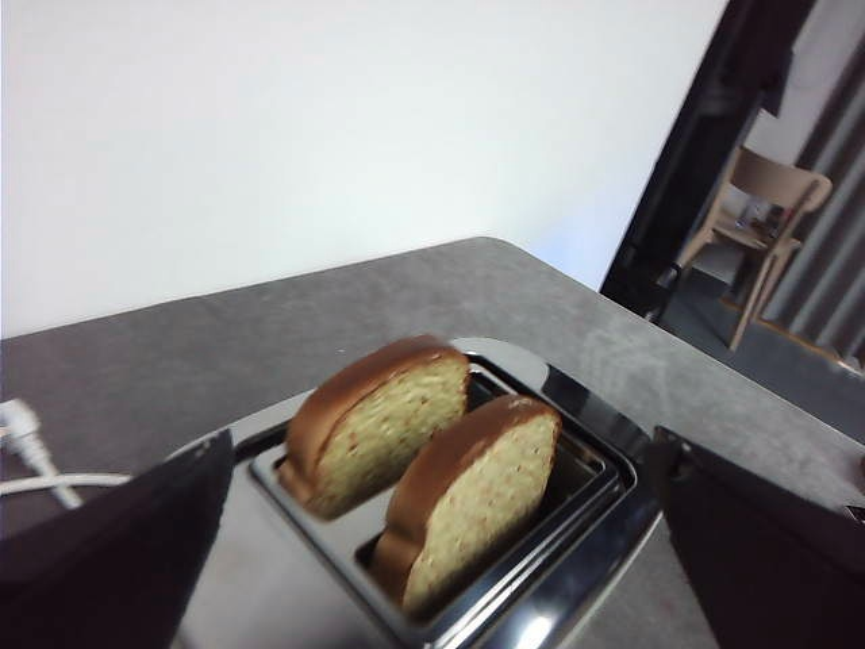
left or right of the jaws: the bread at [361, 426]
left
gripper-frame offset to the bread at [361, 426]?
left: 34 mm; down: 57 mm; forward: 109 mm
